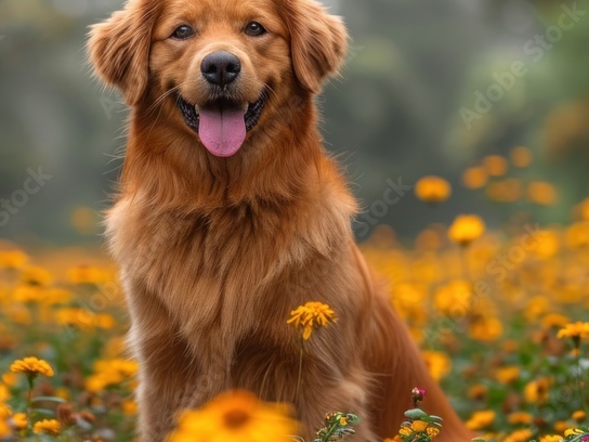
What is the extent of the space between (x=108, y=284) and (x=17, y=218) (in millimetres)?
17525

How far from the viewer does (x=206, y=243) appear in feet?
10.2

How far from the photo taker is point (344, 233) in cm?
314

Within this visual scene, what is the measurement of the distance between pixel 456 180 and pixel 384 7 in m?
5.47

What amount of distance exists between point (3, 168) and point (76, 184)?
5.48 meters

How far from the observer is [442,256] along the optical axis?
366 inches

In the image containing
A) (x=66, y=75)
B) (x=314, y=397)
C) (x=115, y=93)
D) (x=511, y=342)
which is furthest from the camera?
(x=66, y=75)

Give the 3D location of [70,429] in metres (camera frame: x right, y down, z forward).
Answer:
(-0.62, 0.58, 2.54)

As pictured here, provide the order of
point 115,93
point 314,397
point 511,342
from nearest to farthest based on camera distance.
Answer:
point 314,397
point 115,93
point 511,342

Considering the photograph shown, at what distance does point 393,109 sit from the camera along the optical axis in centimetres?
2162

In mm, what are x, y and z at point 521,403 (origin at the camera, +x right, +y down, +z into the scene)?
(906, 732, 3799)

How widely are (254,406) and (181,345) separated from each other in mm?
1462

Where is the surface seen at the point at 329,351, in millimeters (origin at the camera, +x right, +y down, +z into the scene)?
(111, 415, 2969)

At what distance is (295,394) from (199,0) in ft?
4.72

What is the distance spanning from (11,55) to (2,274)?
1088 cm

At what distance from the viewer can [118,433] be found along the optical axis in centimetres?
360

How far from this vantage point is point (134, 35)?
342 cm

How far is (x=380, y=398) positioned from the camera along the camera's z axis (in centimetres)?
328

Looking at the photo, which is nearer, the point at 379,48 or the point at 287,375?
the point at 287,375

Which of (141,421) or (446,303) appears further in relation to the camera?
(446,303)

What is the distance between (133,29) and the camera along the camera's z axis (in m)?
3.44

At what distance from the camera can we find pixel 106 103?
20.6 ft

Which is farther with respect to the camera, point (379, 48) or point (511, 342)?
point (379, 48)
